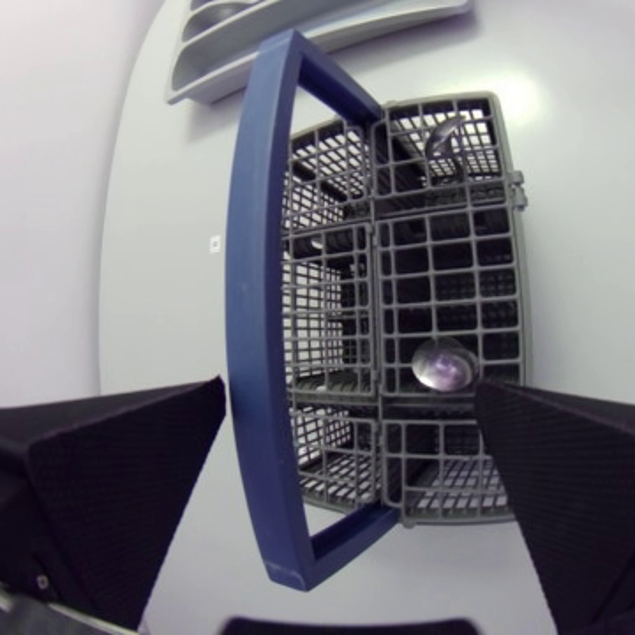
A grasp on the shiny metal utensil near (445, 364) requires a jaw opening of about 3 cm.
